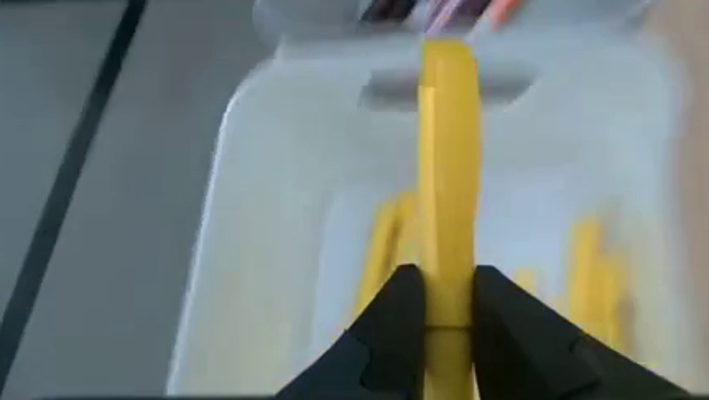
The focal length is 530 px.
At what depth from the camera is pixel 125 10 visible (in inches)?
63.06

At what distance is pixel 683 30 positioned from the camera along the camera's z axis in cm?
22.5

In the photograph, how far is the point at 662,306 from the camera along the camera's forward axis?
183 mm

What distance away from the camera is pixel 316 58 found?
167mm

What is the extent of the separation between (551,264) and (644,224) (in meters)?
0.04

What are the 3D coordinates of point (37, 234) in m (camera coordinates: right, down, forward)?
(-0.762, 0.084, 1.350)

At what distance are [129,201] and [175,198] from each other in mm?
120

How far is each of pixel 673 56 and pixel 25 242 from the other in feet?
4.79

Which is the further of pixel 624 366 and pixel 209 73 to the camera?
pixel 209 73

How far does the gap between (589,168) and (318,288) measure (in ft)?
0.39

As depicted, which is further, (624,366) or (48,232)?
(48,232)

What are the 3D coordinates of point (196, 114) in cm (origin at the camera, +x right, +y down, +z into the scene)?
(-38.3, -20.9, 134.4)

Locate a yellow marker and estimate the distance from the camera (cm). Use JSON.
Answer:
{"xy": [446, 148], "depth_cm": 10.2}

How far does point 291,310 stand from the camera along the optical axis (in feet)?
0.68

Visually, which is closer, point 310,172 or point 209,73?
point 310,172

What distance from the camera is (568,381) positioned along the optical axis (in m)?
0.06

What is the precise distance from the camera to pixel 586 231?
19.4 centimetres

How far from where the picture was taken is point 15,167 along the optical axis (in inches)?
57.52
